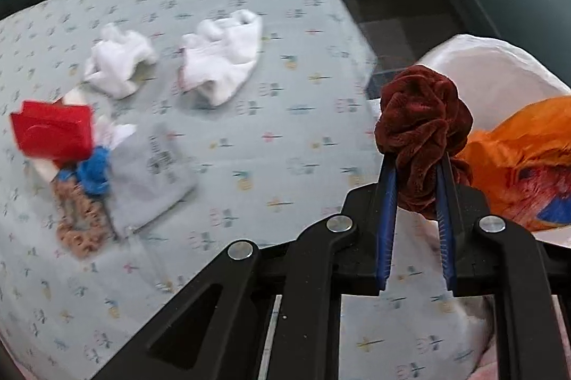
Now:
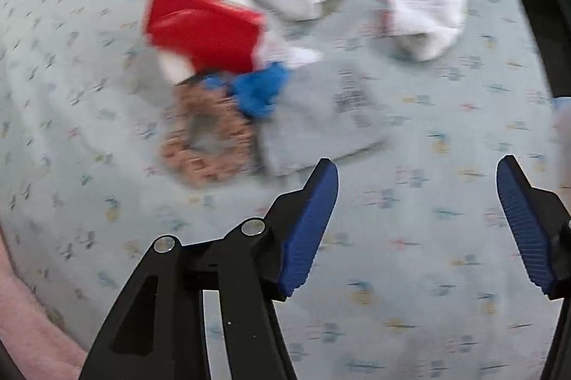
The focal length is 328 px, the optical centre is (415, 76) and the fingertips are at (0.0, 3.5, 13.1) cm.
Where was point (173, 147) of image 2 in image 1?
[62, 231]
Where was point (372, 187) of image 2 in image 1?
[193, 232]
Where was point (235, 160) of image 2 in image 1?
[96, 231]
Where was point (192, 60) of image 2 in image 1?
[53, 161]
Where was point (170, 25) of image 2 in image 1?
[28, 140]
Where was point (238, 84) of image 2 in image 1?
[80, 172]
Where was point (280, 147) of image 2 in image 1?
[120, 214]
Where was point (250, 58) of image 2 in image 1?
[86, 147]
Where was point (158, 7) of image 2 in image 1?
[17, 128]
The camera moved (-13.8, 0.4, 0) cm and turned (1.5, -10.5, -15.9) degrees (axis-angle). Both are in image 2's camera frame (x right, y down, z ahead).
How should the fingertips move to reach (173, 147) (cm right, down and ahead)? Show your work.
In image 1: (62, 231)
Lens distortion: too large to triangulate
Estimated depth ≈ 18.1 cm
Right of the camera ≈ -17.1 cm
Down from the camera ≈ 5.0 cm
From the fingertips = (right, down, depth) − fingertips = (-17.1, 5.0, 18.1) − (0.0, 3.5, 13.1) = (-17.1, 1.5, 5.0) cm
Between the fingers? no
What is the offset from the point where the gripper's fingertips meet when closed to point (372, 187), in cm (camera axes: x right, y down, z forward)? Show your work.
In image 1: (193, 232)
Lens distortion: too large to triangulate
Estimated depth ≈ 22.6 cm
Right of the camera ≈ -3.1 cm
Down from the camera ≈ 8.0 cm
From the fingertips = (right, down, depth) − fingertips = (-3.1, 8.0, 22.6) − (0.0, 3.5, 13.1) = (-3.1, 4.5, 9.5) cm
Between the fingers? no
